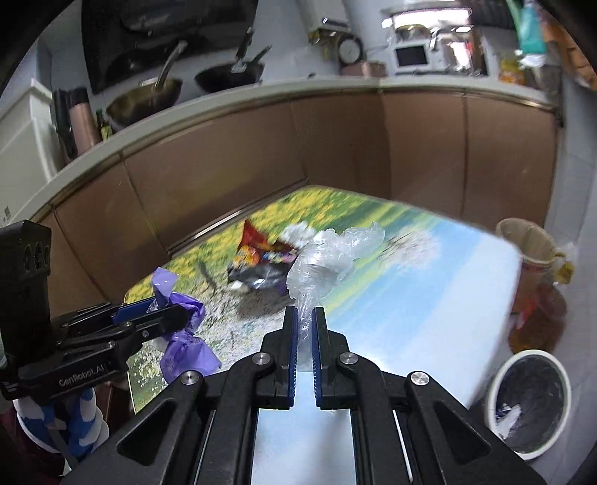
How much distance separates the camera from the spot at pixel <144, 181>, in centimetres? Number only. 49.9
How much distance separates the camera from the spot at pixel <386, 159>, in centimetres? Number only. 114.0
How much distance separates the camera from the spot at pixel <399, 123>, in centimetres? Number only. 97.4
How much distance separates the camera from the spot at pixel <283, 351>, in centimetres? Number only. 8.6
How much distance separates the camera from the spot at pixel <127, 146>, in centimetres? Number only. 42.7
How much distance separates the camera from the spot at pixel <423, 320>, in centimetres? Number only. 23.6
